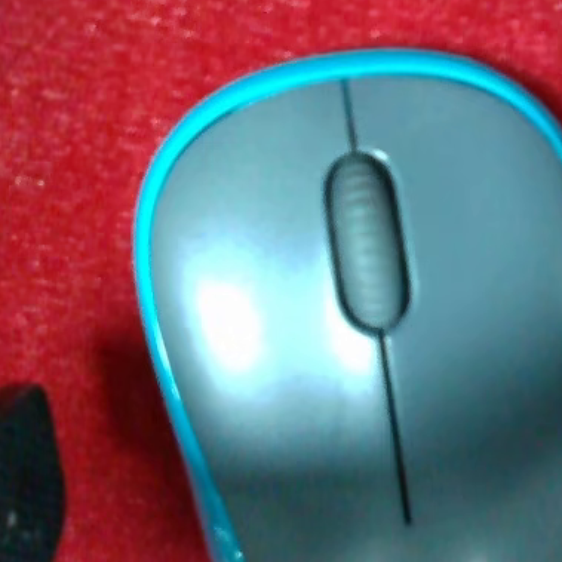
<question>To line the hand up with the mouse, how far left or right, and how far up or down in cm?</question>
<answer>You'd go 0.7 centimeters to the left and 3.0 centimeters up.</answer>
